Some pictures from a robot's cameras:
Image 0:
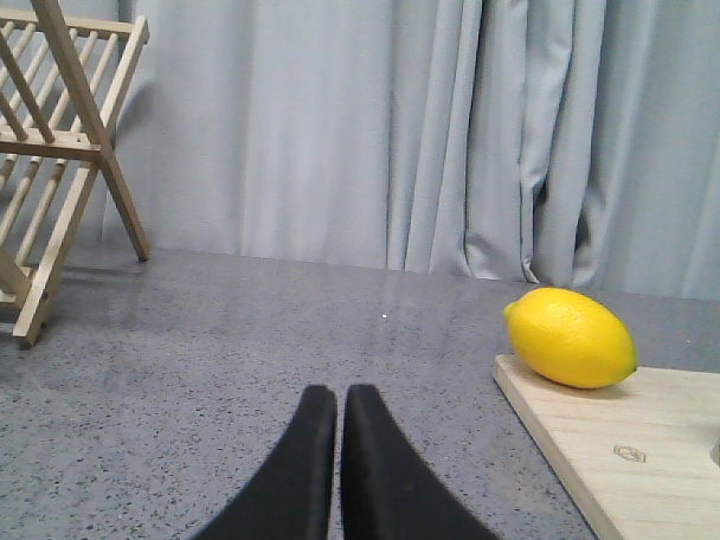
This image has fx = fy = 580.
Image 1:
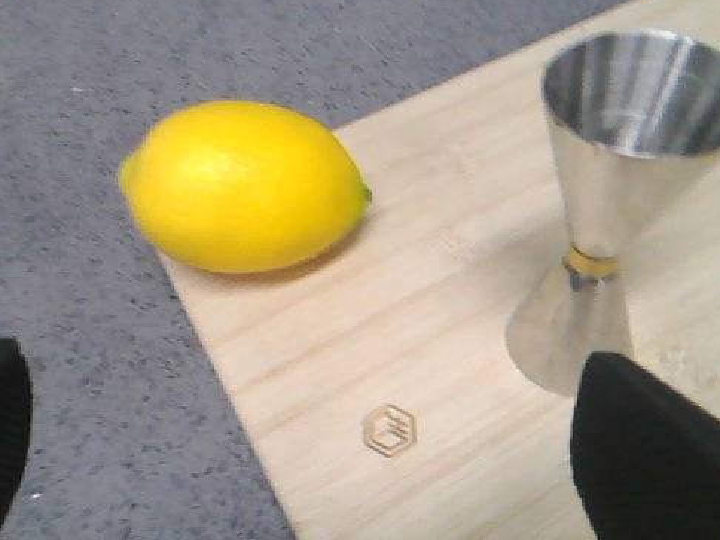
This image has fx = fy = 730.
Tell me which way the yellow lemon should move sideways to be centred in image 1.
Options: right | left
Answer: right
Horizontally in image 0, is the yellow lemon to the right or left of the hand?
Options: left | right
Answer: right
